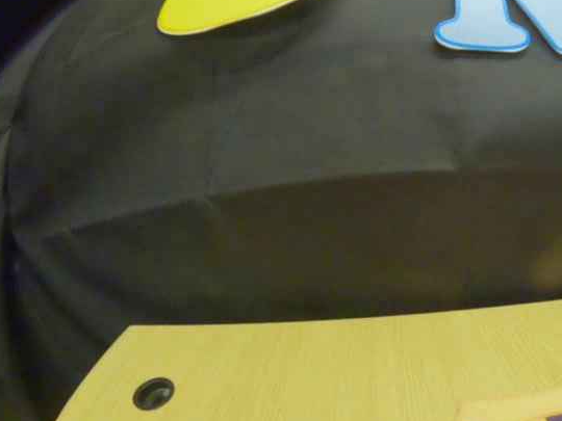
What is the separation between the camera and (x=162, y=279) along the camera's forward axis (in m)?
0.510

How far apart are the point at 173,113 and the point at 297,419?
45.7 centimetres

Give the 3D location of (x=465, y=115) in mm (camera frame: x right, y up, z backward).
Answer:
(206, 143, -349)

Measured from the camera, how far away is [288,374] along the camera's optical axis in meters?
0.307

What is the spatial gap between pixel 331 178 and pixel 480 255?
0.223 metres

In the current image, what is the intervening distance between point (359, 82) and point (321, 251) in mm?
247

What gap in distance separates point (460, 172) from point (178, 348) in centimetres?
44.7

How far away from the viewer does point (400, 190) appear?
1.268ft

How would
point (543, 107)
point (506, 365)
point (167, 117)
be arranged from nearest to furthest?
point (506, 365)
point (543, 107)
point (167, 117)

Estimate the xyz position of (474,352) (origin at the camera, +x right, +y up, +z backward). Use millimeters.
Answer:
(189, -163, -264)

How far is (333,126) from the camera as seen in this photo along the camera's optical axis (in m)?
0.396

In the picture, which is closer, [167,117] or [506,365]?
[506,365]

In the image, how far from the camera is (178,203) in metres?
0.476

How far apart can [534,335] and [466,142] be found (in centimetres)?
27.7

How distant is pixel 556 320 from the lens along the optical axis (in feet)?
0.890

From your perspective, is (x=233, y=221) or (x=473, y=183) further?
(x=233, y=221)

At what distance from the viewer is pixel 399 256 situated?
15.74 inches

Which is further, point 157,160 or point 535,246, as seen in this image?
point 157,160

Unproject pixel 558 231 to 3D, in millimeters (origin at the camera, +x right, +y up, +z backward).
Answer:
(357, -14, -326)

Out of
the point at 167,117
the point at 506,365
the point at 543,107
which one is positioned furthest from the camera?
the point at 167,117

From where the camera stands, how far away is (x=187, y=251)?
1.592ft

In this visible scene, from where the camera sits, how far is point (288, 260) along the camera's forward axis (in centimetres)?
44.3

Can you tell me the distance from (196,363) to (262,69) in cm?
41.7
